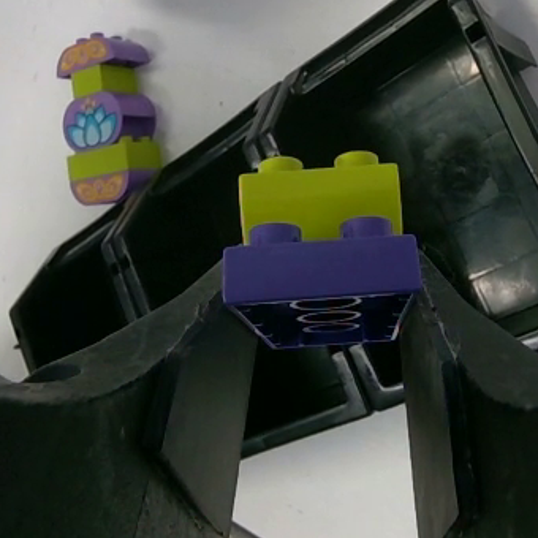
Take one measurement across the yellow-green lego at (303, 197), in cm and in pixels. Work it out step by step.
Actual size ~ 3.1 cm
Edges: (239, 202), (399, 192)
Size in pixels = sqrt((399 - 239)**2 + (202 - 192)**2) = 160 px
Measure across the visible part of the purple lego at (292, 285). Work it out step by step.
Actual size ~ 3.3 cm
Edges: (223, 290), (420, 276)
Size in pixels = sqrt((420 - 223)**2 + (290 - 276)**2) = 197 px
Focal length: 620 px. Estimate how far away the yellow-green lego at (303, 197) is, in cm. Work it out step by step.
Distance = focal length * actual size / size in pixels = 620 * 3.1 / 160 = 12.0 cm
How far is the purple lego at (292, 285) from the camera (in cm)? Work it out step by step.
Distance = focal length * actual size / size in pixels = 620 * 3.3 / 197 = 10.4 cm
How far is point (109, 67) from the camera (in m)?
0.433
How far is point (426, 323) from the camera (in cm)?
9.6
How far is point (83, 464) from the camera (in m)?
0.053
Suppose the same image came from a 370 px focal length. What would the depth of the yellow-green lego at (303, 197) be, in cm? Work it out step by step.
Distance = focal length * actual size / size in pixels = 370 * 3.1 / 160 = 7.2 cm
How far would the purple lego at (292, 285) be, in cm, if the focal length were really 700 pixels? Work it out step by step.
Distance = focal length * actual size / size in pixels = 700 * 3.3 / 197 = 11.7 cm
